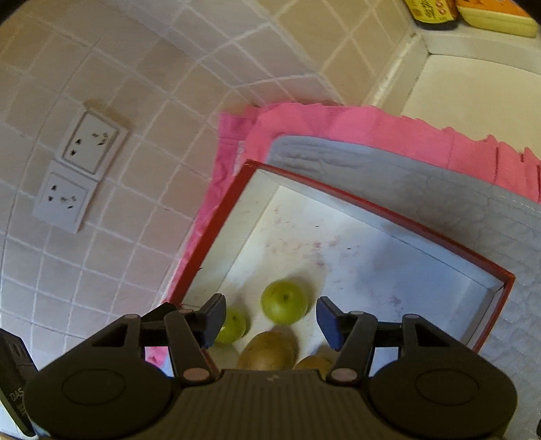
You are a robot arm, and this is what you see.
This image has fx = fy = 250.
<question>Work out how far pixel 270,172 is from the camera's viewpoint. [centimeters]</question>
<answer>About 29.1 centimeters.</answer>
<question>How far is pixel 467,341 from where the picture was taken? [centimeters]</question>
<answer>Somewhere near 13.9 centimeters.</answer>
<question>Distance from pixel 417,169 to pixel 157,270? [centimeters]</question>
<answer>Best guess: 41.0 centimeters.</answer>
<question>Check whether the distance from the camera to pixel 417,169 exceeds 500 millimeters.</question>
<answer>no</answer>
